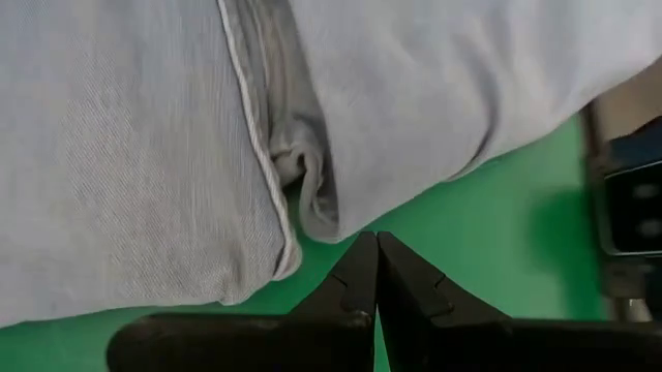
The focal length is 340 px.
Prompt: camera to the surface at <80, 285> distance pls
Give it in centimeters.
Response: 13.3cm.

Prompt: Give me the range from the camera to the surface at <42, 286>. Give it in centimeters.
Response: Estimated at 13.2cm.

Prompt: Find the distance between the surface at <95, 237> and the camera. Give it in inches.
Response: About 5.3in from the camera.

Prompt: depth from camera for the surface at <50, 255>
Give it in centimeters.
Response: Approximately 13.2cm.

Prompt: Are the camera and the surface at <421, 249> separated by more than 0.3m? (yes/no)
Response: No

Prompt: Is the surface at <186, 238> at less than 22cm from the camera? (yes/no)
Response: Yes

